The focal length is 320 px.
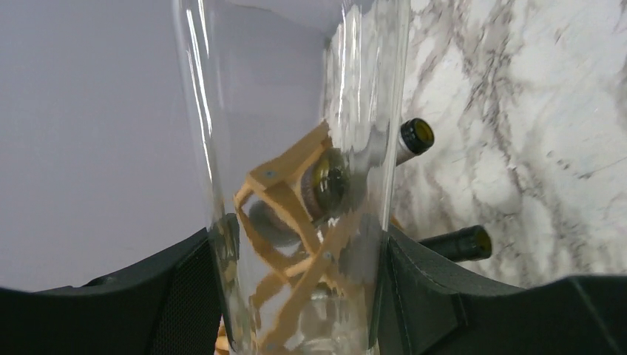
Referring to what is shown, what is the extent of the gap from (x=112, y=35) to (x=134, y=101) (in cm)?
11.9

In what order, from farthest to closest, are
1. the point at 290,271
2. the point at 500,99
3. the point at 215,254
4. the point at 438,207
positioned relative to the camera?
the point at 438,207 → the point at 500,99 → the point at 215,254 → the point at 290,271

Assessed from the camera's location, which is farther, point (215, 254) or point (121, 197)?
point (121, 197)

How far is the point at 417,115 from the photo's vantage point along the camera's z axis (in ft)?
1.535

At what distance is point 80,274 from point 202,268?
19.49 inches

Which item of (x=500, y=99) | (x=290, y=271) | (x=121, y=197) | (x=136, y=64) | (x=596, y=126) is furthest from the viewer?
(x=136, y=64)

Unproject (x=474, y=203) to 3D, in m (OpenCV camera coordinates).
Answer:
(0.181, 0.025, 0.366)

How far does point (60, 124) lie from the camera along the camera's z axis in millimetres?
487

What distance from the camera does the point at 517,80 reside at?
0.348 m

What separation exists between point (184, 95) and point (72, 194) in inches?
9.66

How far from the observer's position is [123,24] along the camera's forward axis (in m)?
0.557

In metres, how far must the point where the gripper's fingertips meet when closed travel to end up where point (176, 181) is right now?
0.479

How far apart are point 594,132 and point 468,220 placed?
144mm

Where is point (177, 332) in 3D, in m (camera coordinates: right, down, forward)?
(-0.037, 0.040, 0.083)

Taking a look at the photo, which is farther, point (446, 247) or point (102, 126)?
point (102, 126)

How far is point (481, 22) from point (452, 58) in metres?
0.052

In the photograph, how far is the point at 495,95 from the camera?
368 millimetres

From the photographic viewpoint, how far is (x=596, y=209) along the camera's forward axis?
0.885ft

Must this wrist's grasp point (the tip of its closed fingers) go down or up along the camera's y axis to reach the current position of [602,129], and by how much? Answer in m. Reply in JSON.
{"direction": "up", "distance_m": 0.064}

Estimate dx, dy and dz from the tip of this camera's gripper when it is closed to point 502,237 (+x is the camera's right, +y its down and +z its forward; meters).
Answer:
(0.202, 0.039, 0.184)

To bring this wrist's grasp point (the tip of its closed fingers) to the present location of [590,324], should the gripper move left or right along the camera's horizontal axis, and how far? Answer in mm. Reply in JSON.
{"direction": "right", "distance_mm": 37}

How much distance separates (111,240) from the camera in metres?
0.497

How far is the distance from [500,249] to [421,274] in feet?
1.004

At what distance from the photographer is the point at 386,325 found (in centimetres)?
11.1

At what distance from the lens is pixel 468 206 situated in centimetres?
37.2

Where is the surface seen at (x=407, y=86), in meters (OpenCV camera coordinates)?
(0.141, -0.147, 0.497)

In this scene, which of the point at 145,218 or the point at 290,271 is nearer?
the point at 290,271
